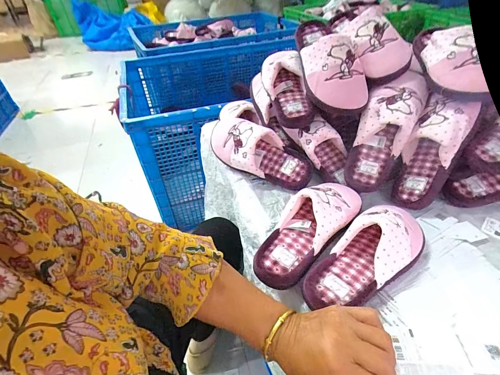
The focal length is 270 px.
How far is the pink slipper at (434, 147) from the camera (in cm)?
48.8
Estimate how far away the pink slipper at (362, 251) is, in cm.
38.7
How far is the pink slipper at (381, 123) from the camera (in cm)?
51.1
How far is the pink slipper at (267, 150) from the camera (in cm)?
56.5
